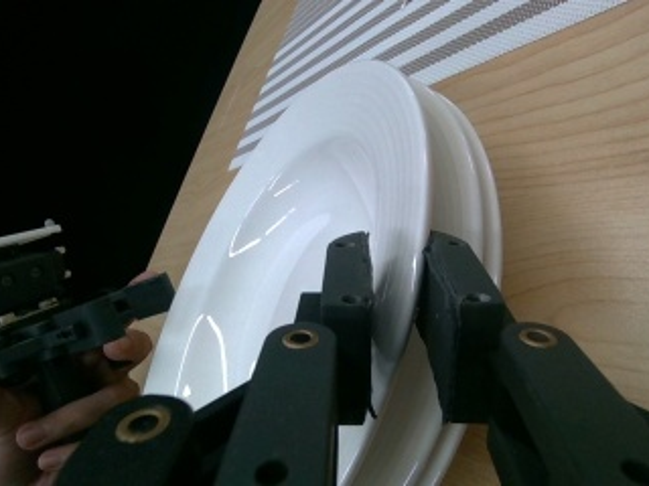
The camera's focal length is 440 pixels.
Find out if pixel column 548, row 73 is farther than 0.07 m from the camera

yes

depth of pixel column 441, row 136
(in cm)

11.1 cm

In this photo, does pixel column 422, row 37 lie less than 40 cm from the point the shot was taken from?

yes

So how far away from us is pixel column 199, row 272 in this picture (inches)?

10.3 in

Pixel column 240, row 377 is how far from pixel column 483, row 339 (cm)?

17.6 cm

